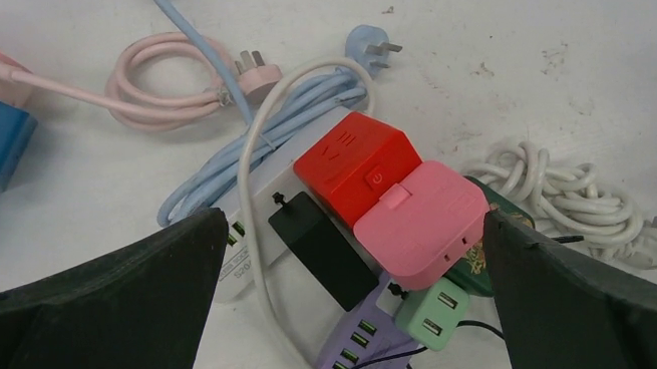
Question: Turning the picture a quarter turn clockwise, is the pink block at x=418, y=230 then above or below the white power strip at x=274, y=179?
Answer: below

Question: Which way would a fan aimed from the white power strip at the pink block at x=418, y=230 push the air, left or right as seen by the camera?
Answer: right

